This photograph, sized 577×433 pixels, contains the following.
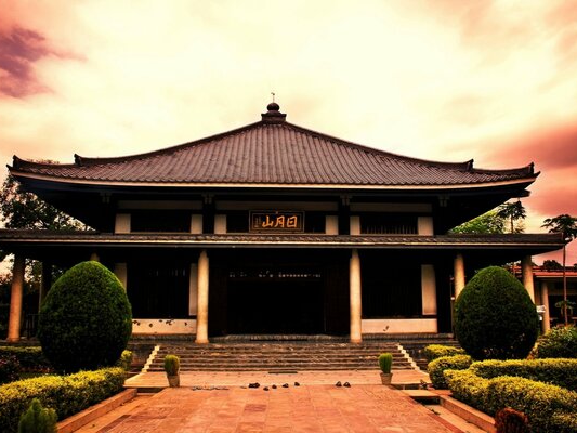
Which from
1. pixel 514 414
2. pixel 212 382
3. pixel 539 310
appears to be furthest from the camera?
pixel 539 310

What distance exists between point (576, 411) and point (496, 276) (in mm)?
4459

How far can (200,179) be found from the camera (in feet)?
63.8

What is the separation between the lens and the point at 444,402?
10210 millimetres

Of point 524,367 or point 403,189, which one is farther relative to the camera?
point 403,189

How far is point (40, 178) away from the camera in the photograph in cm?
1796

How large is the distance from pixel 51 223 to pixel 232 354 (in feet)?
80.8

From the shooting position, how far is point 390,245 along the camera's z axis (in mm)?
17971

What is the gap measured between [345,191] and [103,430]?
13047mm

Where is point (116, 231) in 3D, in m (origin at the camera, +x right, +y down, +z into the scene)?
(-6.96, 0.59, 19.82)

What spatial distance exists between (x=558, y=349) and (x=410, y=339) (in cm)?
603

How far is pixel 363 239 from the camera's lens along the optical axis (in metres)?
18.1

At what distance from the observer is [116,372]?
1084 cm

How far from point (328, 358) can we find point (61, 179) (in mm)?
11618

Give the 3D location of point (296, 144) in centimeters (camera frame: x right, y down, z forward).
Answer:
(38, -362, 2456)

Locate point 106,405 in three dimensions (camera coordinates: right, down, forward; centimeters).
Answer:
(-357, 371, 962)

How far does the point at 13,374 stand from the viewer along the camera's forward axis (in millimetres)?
11504

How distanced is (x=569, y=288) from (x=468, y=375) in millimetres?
31148

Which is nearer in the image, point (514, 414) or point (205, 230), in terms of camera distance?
point (514, 414)

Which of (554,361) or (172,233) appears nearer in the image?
(554,361)

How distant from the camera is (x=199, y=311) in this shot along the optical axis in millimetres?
17776

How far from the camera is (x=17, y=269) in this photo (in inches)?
722

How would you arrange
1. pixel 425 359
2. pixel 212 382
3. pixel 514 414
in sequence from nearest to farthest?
pixel 514 414
pixel 212 382
pixel 425 359
